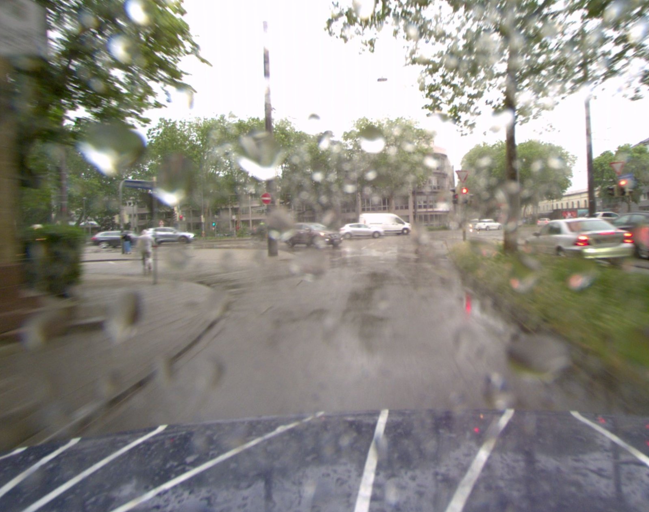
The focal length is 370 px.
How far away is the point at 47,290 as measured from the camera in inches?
332

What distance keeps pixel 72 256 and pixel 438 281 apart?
8.31 meters

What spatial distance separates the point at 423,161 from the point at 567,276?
51928 mm

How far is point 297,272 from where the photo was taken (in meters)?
13.4

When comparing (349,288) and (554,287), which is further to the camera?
(349,288)

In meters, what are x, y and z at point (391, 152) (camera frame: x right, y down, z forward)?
(10.96, -16.39, 56.60)

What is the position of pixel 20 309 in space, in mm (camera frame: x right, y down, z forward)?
(-4050, 689, 5935)

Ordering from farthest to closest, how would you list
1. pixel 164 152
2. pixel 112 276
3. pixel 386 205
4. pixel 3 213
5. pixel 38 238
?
pixel 386 205 → pixel 164 152 → pixel 112 276 → pixel 38 238 → pixel 3 213

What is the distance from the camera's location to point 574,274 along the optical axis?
7083mm

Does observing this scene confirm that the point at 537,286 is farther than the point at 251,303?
No

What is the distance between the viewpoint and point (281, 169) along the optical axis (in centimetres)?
7368

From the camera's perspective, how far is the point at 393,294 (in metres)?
8.44

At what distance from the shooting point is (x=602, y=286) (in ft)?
18.8

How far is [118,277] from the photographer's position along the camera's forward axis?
1693 cm

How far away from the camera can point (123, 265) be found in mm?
21288

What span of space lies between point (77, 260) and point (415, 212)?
70.2 m

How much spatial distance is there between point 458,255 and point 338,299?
578cm

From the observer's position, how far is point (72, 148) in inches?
474

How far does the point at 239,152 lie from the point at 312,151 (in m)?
17.7

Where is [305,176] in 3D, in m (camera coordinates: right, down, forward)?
(-2.93, -15.56, 72.33)

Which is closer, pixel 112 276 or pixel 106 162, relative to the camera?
pixel 112 276

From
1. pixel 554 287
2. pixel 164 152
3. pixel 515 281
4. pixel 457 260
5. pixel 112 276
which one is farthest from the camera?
pixel 164 152

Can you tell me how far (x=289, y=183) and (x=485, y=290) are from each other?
5783 centimetres
